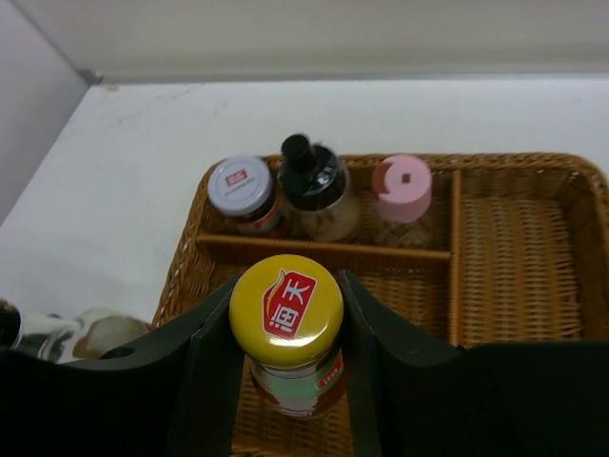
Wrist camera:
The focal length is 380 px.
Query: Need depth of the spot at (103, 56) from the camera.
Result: 26.2 inches
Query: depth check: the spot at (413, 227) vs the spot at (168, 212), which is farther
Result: The spot at (168, 212)
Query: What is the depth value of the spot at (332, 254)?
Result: 14.1 inches
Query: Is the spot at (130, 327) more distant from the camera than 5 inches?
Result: Yes
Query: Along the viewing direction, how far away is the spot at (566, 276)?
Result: 13.3 inches
